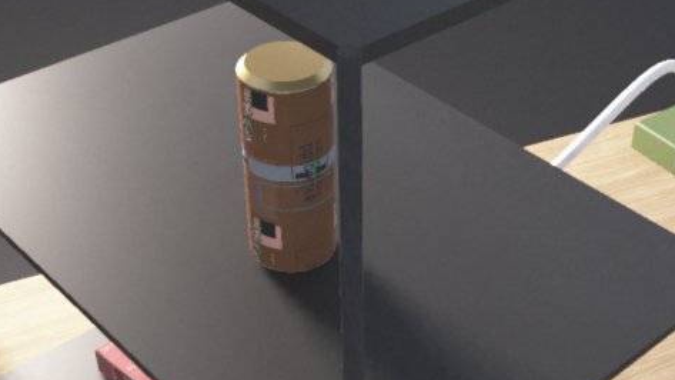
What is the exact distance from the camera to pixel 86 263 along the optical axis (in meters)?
0.71

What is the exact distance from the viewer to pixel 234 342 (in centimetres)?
65.1

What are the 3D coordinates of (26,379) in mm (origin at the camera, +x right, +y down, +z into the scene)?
(-268, 163, 1009)

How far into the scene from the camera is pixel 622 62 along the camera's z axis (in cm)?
276.0

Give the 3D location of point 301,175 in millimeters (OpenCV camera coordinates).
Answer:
(-20, -8, 653)

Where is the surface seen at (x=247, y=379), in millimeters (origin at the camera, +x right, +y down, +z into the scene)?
(-49, 103, 627)

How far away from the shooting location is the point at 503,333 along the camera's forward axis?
0.65 meters

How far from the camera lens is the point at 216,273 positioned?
700mm

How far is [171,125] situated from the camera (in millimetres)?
835

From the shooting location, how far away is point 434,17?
38.9cm

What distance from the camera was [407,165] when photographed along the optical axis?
79.0 centimetres

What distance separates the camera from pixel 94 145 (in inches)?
32.10
